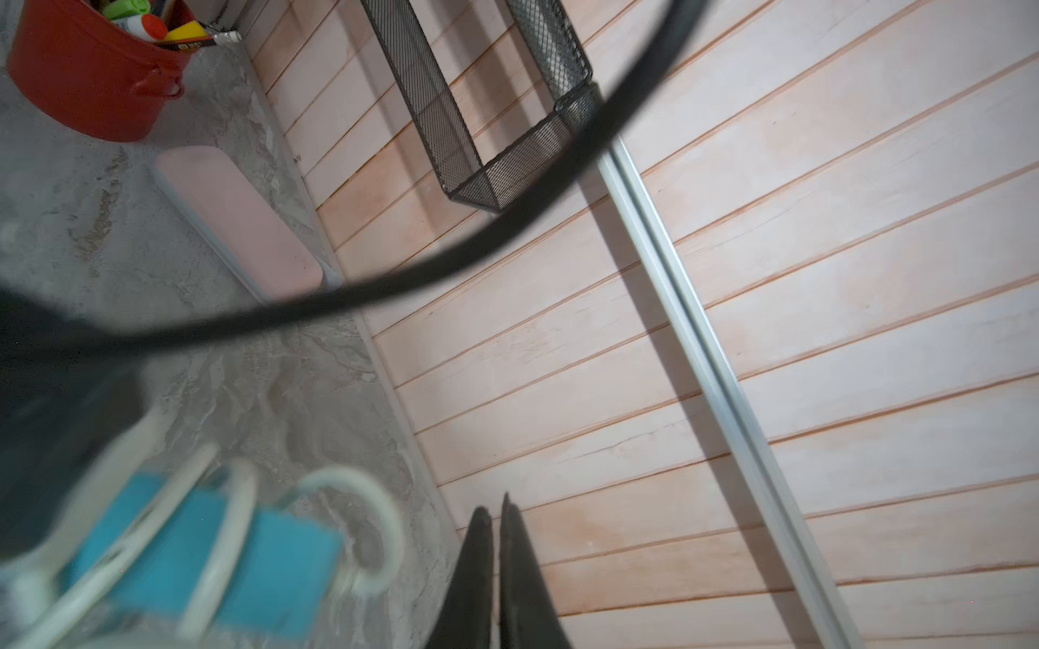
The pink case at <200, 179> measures 7.0 centimetres across.
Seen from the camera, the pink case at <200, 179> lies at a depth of 35.2 centimetres.
